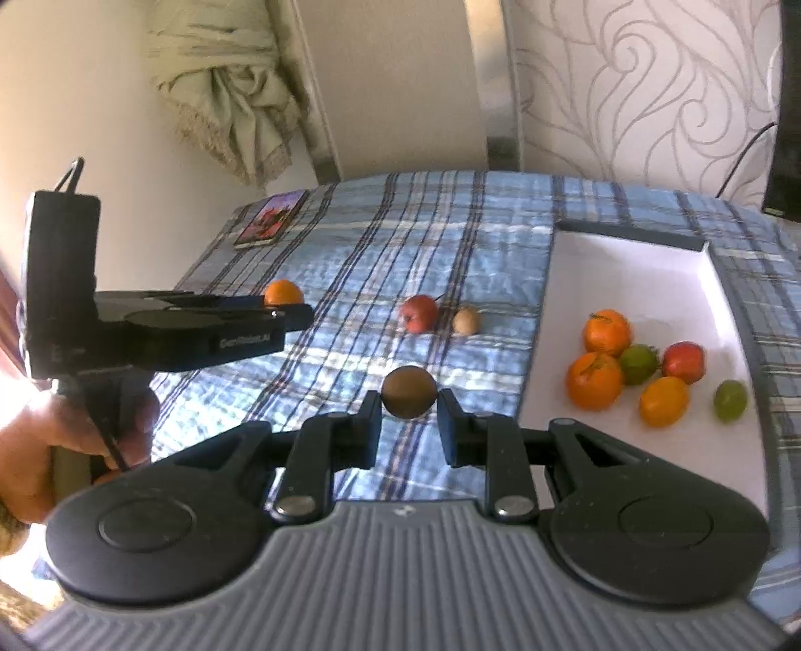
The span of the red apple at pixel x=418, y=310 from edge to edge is 0.031 m.
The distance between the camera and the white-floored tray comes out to 0.286 m.
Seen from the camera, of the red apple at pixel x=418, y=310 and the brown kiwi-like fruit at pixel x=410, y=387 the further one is the red apple.
